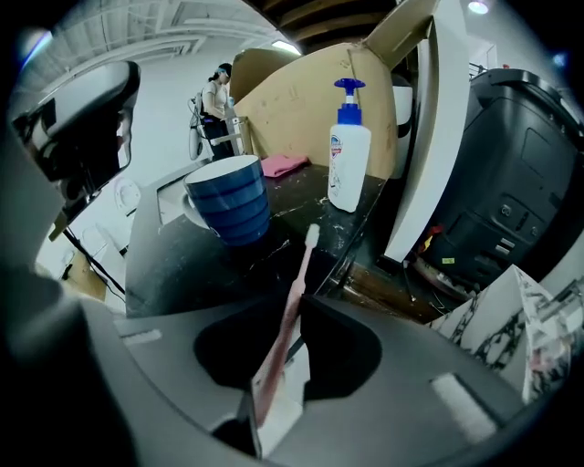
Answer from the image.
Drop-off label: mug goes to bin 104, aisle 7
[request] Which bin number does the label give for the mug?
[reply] The label gives bin 104 for the mug.
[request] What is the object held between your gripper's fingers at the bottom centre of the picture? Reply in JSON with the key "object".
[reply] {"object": "pink toothbrush"}
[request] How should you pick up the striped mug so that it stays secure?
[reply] Grip it gently by its handle or rim and keep it upright in case there is liquid inside.
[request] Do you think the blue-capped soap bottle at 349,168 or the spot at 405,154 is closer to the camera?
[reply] The blue-capped soap bottle at 349,168
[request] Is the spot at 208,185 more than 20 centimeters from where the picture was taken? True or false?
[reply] False
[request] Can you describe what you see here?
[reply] Your gripper is holding a pink toothbrush in front of a dark tabletop with a blue striped mug, a white pump bottle and a pink cloth, with cardboard and a person in the background.
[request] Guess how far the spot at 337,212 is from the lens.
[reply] Approximately 20.2 centimeters
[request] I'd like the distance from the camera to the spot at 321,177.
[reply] Approximately 30.7 centimeters
